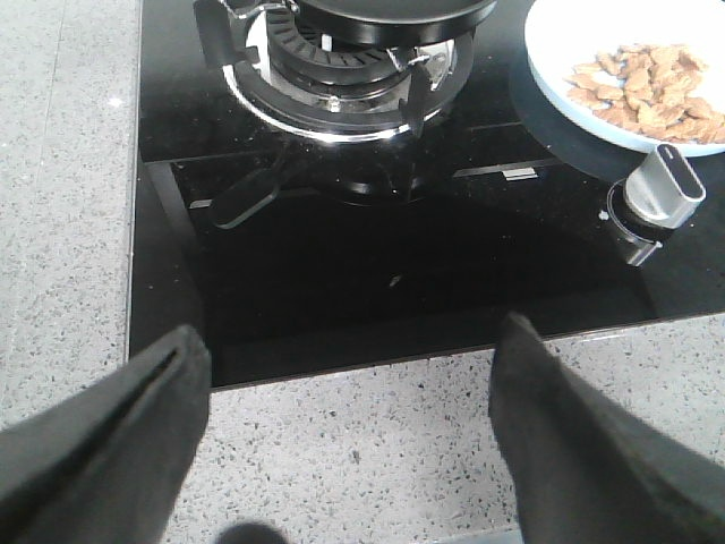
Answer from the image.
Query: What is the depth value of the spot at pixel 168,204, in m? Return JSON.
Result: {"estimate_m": 0.342}
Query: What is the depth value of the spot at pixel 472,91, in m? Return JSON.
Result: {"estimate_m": 0.405}
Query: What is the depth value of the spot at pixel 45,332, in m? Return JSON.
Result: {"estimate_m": 0.298}
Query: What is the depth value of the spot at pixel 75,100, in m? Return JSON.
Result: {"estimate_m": 0.388}
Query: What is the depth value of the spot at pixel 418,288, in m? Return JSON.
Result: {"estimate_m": 0.317}
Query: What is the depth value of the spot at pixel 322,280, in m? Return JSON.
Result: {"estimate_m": 0.318}
